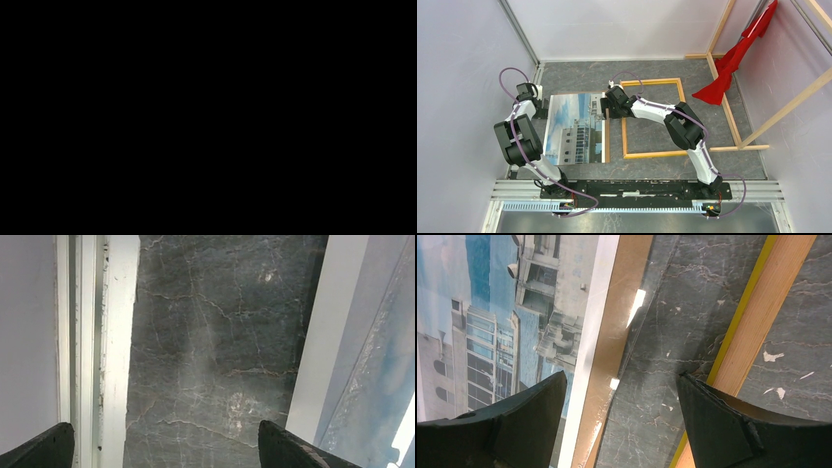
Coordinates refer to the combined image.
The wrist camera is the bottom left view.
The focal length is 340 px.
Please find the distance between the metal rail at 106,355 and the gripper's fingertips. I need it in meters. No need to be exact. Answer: 0.09
